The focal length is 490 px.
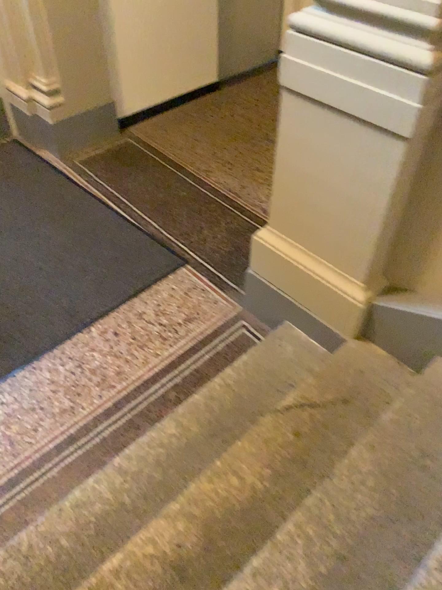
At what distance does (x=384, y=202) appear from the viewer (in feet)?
5.50

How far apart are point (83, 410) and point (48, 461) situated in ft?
0.83

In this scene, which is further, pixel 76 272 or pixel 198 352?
pixel 76 272

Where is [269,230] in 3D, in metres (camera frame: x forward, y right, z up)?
(2.16, 0.22, 0.26)

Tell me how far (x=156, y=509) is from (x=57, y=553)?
34cm

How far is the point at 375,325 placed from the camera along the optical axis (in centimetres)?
201

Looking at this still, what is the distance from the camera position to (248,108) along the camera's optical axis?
4.27 meters

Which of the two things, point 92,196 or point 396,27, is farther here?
point 92,196

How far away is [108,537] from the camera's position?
164 cm

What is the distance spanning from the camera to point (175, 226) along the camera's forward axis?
10.1 feet

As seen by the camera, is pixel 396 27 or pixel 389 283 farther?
pixel 389 283

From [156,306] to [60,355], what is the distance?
54 cm

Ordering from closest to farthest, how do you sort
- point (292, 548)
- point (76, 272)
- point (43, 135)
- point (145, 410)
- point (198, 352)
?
point (292, 548) → point (145, 410) → point (198, 352) → point (76, 272) → point (43, 135)

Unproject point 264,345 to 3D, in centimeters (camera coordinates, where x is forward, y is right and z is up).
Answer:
(225, 21, -26)

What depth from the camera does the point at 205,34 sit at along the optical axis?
4156 mm

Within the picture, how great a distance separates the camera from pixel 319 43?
1.55m

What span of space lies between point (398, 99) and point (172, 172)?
7.48ft

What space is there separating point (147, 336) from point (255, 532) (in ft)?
3.84

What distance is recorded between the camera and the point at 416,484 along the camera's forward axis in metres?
1.49

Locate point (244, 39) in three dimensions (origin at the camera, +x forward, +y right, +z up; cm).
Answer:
(457, 22, 233)

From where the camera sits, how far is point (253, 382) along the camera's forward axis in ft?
6.93

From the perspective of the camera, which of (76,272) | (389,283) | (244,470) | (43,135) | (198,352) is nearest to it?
(244,470)

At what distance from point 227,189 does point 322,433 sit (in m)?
2.04
